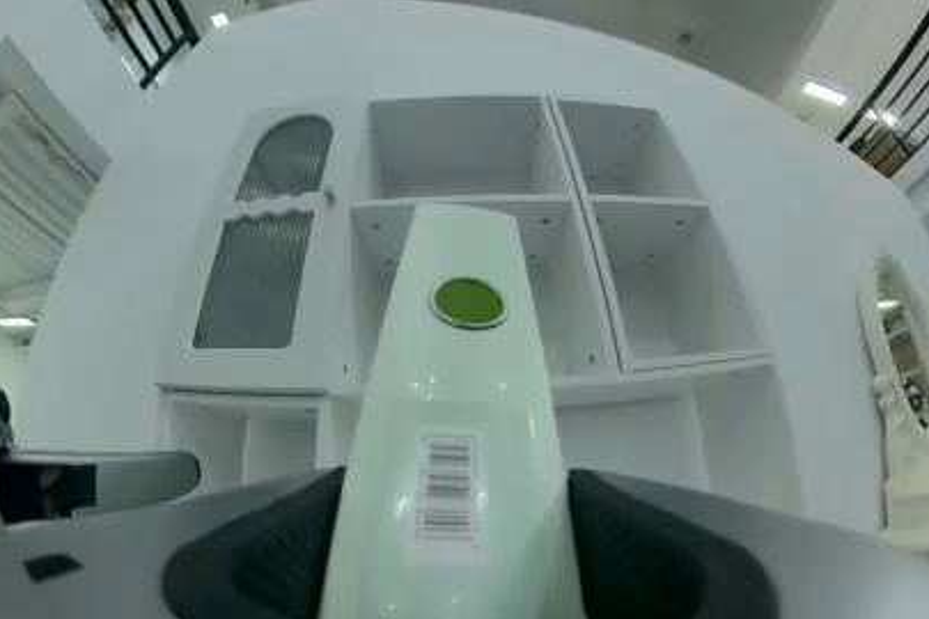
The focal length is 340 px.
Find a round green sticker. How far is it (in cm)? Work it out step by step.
Pixel: (464, 301)
Opposite edges: (432, 303), (505, 303)
Size in the image = 505 - 432 = 73 px
Real size ≈ 2.6 cm
Depth = focal length × real size / size in the image = 340 × 2.6 / 73 = 12.1 cm
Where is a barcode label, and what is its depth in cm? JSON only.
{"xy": [448, 516], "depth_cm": 7.2}
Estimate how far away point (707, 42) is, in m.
3.82
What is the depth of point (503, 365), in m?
0.10
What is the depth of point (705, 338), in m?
0.62
